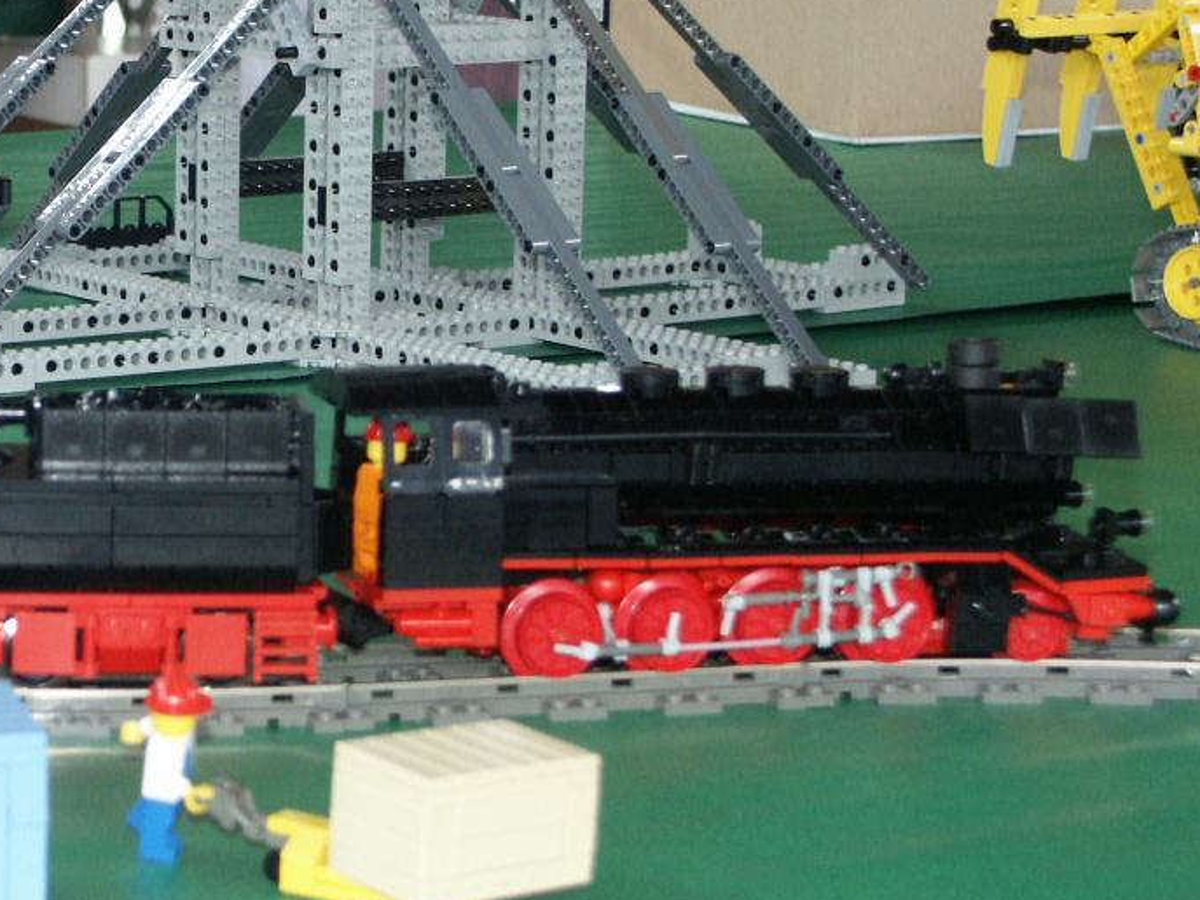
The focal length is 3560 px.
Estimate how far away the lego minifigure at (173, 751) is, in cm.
79.3
